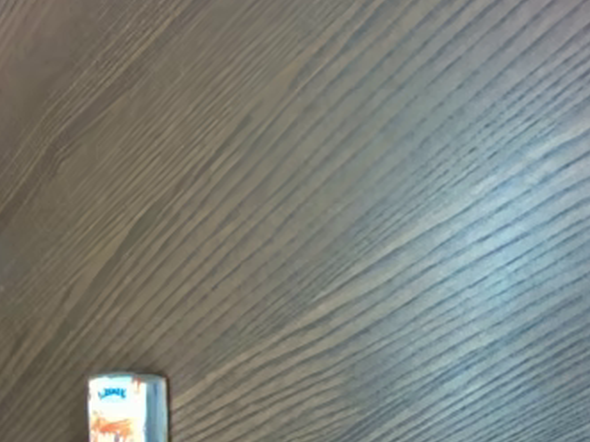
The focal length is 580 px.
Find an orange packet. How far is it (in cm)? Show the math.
Location: (125, 394)
Edge pixels: (90, 434), (167, 432)
Size in pixels = sqrt((167 - 90)^2 + (434 - 432)^2) = 77 px
Physical size ≈ 5.5 cm
Depth = focal length * physical size / size in pixels = 580 * 5.5 / 77 = 41.4 cm
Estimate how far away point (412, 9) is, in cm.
30.7
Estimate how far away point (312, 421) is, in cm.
34.5
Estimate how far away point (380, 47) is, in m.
0.32
